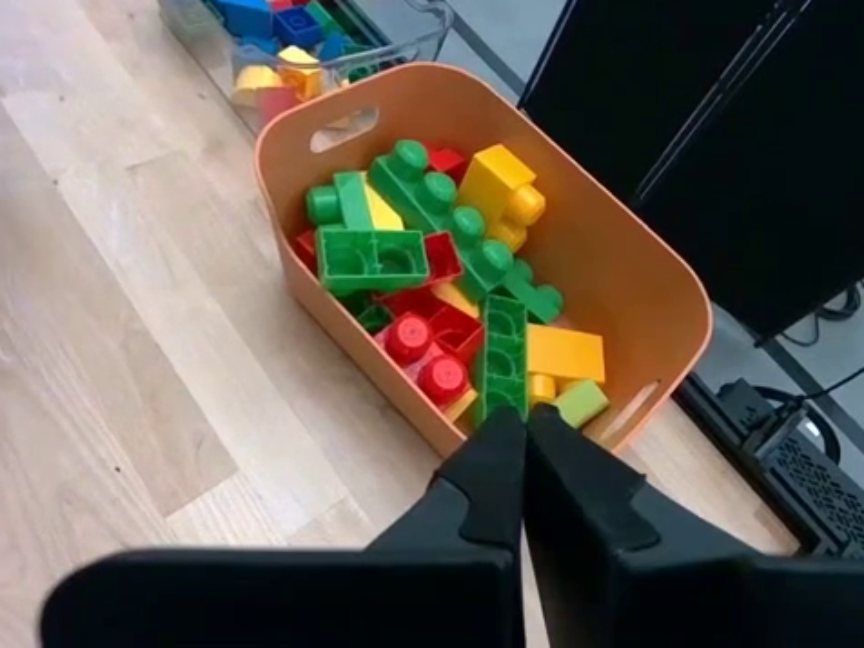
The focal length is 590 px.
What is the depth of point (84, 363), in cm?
36.6
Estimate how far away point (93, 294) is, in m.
0.389
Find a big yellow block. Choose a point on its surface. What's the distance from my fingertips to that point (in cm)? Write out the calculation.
Where the fingertips would meet: at (524, 423), depth ~ 10.9 cm
Big yellow block: at (496, 191), depth ~ 41.5 cm
Ahead = object depth - fingertip depth = 41.5 - 10.9 = 30.6 cm
Right of the fingertips ~ 1.0 cm
Down from the fingertips ~ -11.2 cm
Straight-line distance = sqrt(ahead**2 + right**2 + down**2) = sqrt(30.6**2 + 1.0**2 + (-11.2)**2) = 32.6 cm
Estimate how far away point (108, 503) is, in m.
0.333
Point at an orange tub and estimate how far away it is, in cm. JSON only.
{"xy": [594, 251], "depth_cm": 42.1}
